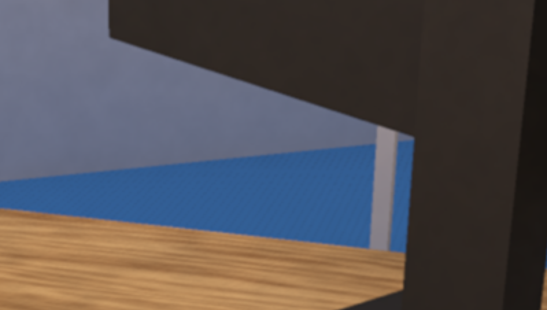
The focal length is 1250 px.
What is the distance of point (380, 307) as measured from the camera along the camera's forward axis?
64.8 centimetres

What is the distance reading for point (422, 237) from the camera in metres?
0.532

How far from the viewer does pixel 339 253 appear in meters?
0.748

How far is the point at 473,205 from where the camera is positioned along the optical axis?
1.663ft

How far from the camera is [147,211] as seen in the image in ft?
9.293
